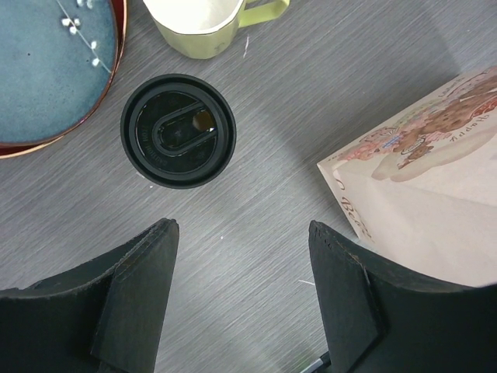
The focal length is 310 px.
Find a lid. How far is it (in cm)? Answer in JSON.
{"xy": [178, 131], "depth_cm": 22.8}
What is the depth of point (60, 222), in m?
0.346
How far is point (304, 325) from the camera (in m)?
0.400
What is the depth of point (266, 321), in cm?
39.3
